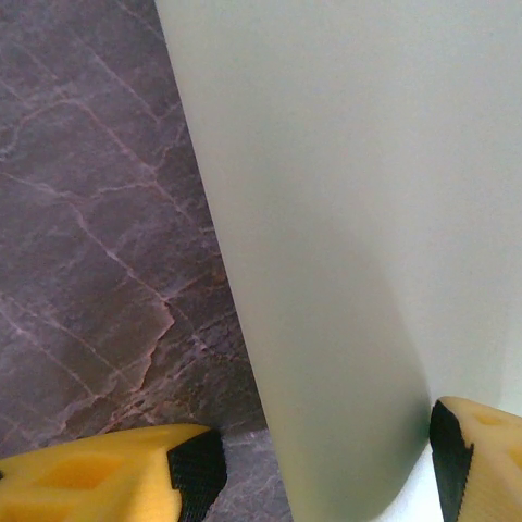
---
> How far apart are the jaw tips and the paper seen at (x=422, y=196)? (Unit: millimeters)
53 mm
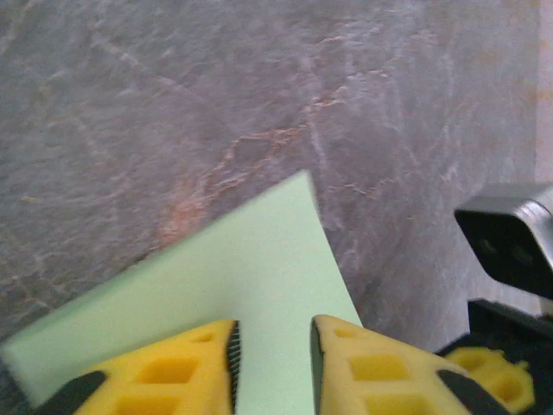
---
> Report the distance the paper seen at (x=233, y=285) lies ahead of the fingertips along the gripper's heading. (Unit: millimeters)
11 mm
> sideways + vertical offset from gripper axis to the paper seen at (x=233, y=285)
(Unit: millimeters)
Left 13 mm and up 8 mm
